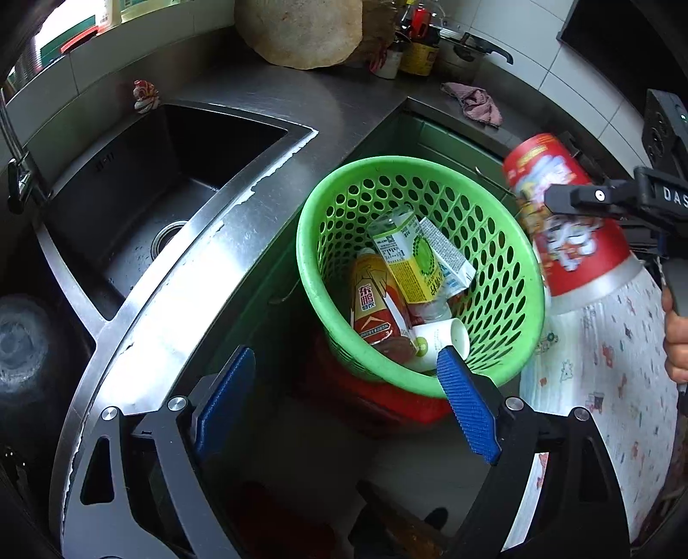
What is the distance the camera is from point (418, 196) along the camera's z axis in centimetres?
33.2

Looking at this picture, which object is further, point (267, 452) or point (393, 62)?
point (267, 452)

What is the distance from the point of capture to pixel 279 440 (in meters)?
0.723

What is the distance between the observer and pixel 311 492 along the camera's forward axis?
2.145ft

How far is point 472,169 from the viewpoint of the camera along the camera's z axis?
1.799 ft

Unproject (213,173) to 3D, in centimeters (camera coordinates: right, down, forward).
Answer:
(-26.7, -20.9, 45.5)

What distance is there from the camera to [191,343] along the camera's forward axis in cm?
18.3

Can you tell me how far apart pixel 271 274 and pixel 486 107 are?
0.641 meters

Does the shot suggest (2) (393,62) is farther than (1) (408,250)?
Yes

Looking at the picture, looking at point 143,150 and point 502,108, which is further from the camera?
point 502,108

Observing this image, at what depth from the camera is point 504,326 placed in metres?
0.260

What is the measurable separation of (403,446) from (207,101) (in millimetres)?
1103

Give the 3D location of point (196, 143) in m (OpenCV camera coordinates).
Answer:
(-0.291, -0.259, 0.405)

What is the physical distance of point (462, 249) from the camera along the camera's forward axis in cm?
35.4

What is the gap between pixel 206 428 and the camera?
61mm

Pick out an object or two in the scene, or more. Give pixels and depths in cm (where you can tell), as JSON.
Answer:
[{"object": "pink rag", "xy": [477, 105], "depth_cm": 49.9}, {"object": "round wooden chopping block", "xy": [300, 30]}, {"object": "red-labelled bottle", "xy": [374, 310], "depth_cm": 28.0}, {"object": "small white cup", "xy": [443, 339]}, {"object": "green perforated basket", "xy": [530, 275], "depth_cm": 24.8}, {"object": "big red cartoon-printed paper cup", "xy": [579, 248]}]

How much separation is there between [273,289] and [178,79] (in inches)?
22.97

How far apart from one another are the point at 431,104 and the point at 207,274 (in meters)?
0.567
